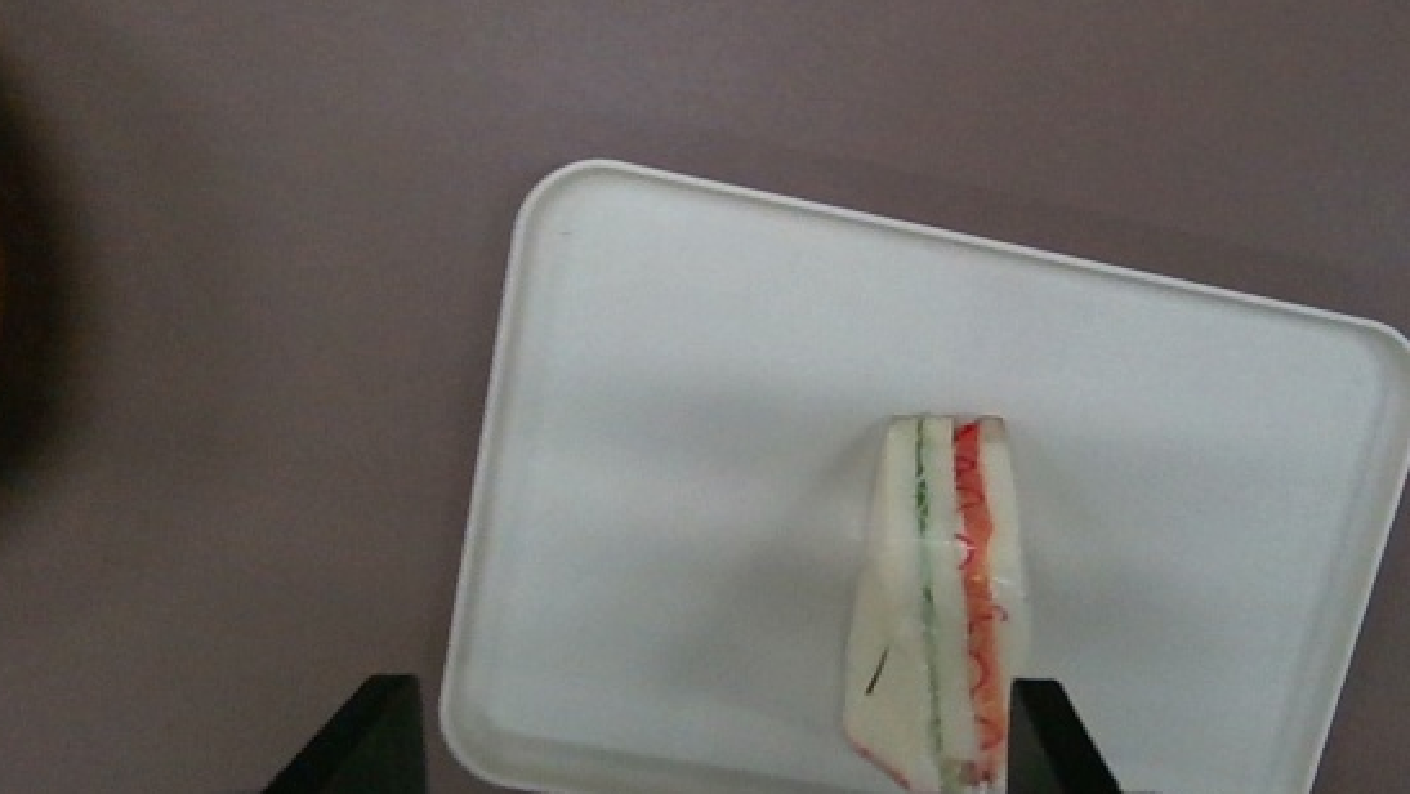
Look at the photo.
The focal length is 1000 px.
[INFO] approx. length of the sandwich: 6 in.
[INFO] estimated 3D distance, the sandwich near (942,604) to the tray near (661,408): 5 in.
